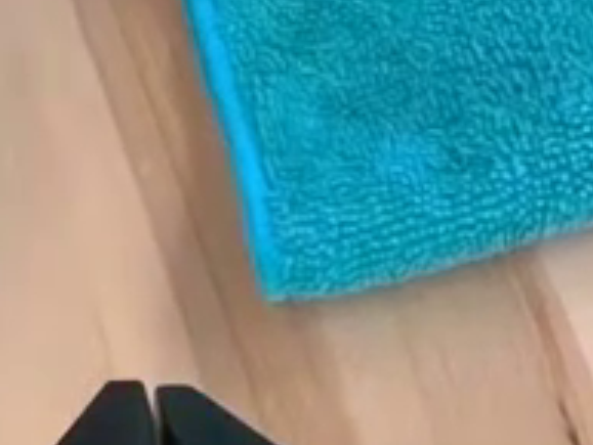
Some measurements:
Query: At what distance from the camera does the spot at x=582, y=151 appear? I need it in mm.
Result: ~200 millimeters
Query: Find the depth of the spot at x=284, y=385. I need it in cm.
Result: ~20.9 centimeters
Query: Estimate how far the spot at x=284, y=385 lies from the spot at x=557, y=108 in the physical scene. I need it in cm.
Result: ~7.5 centimeters
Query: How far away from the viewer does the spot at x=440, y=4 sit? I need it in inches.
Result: ~8.5 inches
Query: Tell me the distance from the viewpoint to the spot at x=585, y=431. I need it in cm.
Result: ~19.5 centimeters
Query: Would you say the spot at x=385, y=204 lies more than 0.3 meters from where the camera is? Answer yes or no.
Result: no
